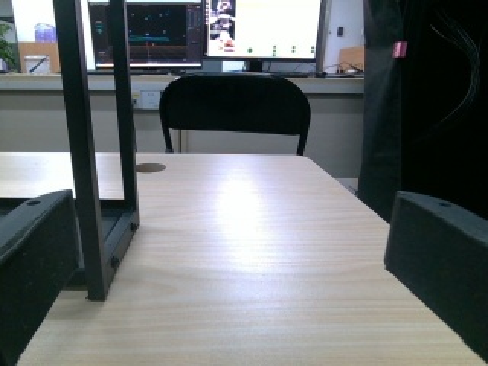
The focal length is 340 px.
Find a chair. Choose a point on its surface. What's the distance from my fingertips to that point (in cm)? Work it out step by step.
Where the fingertips would meet: at (226, 202), depth: about 11.2 cm
Chair: at (237, 102), depth: about 94.0 cm
Forward = object depth - fingertip depth = 94.0 - 11.2 = 82.8 cm
Right of the fingertips: about 9.5 cm
Down from the fingertips: about -23.3 cm
Total distance = sqrt(forward^2 + right^2 + down^2) = sqrt(82.8^2 + 9.5^2 + (-23.3)^2) = 86.5 cm
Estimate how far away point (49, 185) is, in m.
0.40
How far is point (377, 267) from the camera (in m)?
0.24
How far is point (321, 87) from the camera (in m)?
1.52
